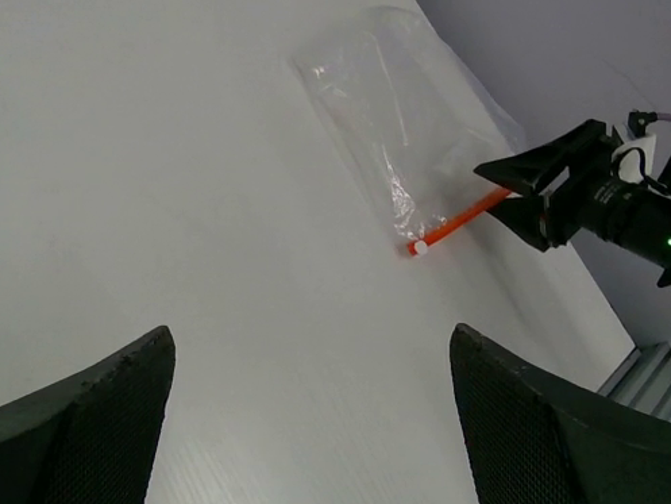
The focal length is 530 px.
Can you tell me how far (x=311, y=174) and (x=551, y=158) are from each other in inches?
9.15

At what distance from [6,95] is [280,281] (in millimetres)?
244

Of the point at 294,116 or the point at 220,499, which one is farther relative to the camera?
the point at 294,116

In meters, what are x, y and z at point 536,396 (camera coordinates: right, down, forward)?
(0.035, 0.025, 0.093)

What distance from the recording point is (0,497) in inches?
2.56

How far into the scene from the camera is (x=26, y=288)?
1.065 feet

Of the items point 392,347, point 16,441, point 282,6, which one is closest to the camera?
point 16,441

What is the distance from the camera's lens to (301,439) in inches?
15.10

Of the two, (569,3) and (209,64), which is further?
(569,3)

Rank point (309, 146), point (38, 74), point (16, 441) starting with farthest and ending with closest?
point (309, 146) → point (38, 74) → point (16, 441)

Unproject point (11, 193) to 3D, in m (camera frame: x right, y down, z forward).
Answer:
(-0.218, -0.039, 0.346)

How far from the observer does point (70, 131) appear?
1.277 ft

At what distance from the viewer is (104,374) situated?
10.4cm

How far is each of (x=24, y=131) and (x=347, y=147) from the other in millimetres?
298

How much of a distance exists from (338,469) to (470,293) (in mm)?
250

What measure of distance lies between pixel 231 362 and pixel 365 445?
126 mm

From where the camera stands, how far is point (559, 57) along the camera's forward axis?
72.0 centimetres

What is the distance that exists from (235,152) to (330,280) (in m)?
0.141

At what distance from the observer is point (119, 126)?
1.363ft

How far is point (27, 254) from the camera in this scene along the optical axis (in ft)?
1.096

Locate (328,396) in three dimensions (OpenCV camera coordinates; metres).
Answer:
(-0.006, 0.113, 0.413)

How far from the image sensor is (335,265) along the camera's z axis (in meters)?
0.476

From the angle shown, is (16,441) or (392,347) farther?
(392,347)
